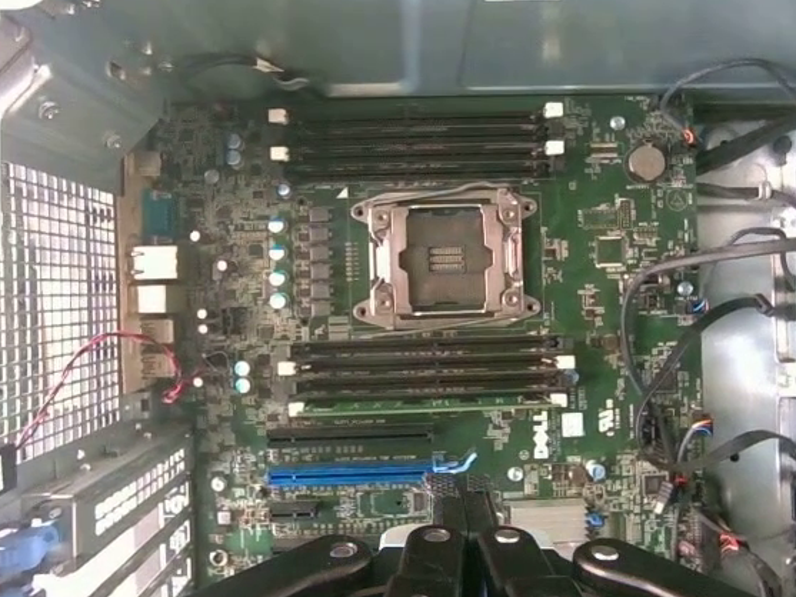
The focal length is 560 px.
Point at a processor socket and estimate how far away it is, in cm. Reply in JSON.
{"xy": [443, 250], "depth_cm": 31.7}
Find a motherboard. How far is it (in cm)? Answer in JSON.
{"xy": [409, 267], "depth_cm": 31.6}
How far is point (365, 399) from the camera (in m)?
0.32
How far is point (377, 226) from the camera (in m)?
0.31
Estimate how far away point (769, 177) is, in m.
0.34
